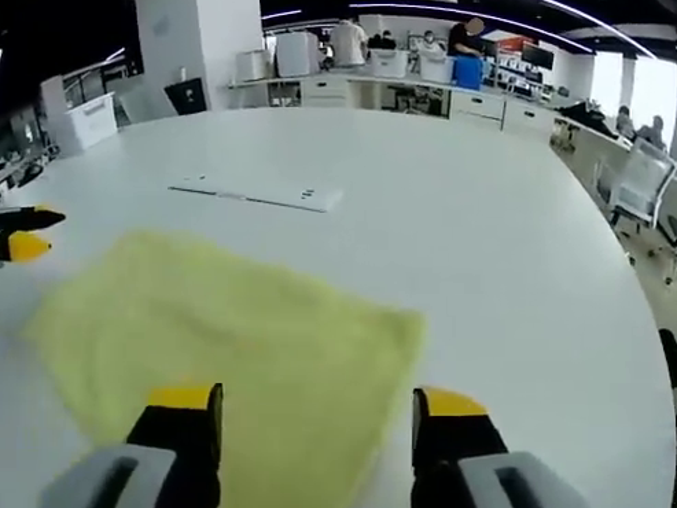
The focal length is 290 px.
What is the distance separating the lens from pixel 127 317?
0.677 ft

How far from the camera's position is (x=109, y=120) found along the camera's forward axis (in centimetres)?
95.9

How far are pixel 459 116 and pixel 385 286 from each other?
1.966 m

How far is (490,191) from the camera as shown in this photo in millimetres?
390

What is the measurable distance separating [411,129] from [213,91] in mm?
2376

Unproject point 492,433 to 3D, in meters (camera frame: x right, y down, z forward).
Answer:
(0.048, 0.053, 0.066)

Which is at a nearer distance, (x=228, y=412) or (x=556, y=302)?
(x=228, y=412)

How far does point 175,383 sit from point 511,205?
444 mm

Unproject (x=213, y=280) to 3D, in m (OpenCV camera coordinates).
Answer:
(-0.114, 0.025, 0.246)

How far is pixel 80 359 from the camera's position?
0.545 ft

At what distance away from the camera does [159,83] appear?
2.185 metres

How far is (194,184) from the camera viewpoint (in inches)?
16.64

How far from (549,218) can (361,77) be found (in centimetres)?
195.7

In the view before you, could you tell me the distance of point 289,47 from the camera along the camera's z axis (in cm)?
182.2

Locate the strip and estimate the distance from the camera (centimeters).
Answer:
(254,194), 38.3 centimeters

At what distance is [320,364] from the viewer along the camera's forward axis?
18.2 cm

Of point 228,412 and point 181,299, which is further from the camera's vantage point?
point 181,299
